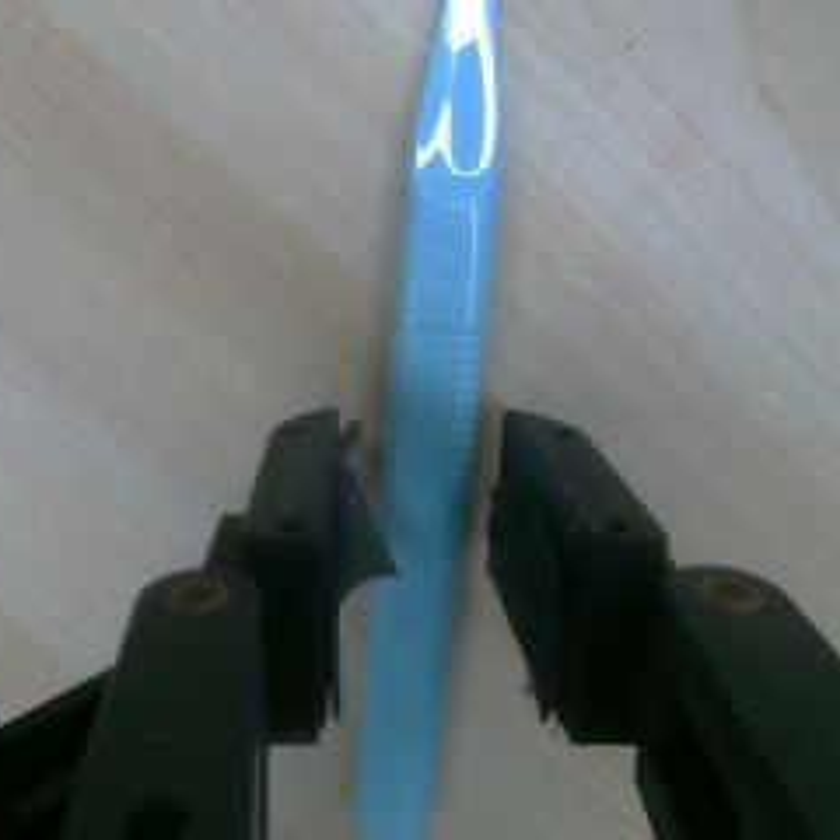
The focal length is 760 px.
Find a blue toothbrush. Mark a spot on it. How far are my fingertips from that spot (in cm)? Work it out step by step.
Where the fingertips would meet: at (412, 464), depth: about 11.2 cm
Blue toothbrush: at (460, 148), depth: about 10.1 cm
Ahead = object depth - fingertip depth = 10.1 - 11.2 = -1.1 cm
Right of the fingertips: about 0.6 cm
Down from the fingertips: about -4.3 cm
Straight-line distance = sqrt(ahead^2 + right^2 + down^2) = sqrt((-1.1)^2 + 0.6^2 + (-4.3)^2) = 4.5 cm
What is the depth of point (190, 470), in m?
0.120
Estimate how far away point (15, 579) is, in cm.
12.7
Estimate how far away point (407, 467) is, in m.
0.102
